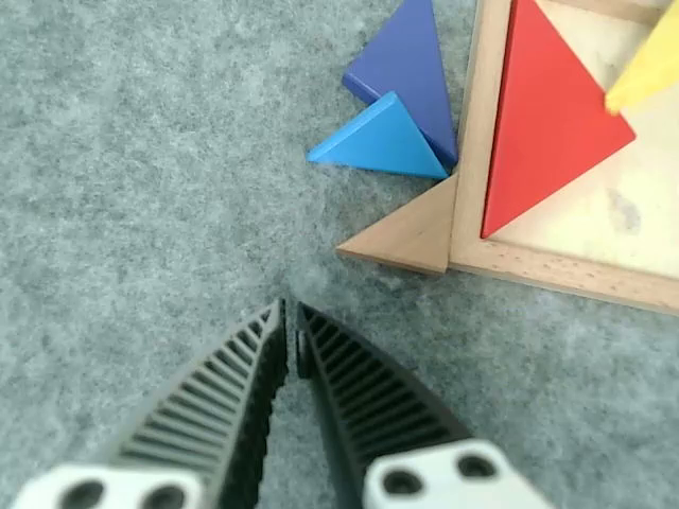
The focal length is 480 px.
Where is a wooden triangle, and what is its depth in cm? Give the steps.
Pixel: (408, 237)
Edges: (395, 211), (434, 273)
Span in pixels = √((434 - 395)² + (273 - 211)²) = 73 px
Real span ≈ 2.3 cm
Distance = focal length · real span / span in pixels = 480 · 2.3 / 73 = 15.1 cm
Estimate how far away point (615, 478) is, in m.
0.142
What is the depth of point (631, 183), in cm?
16.5
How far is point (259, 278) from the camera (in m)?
0.147
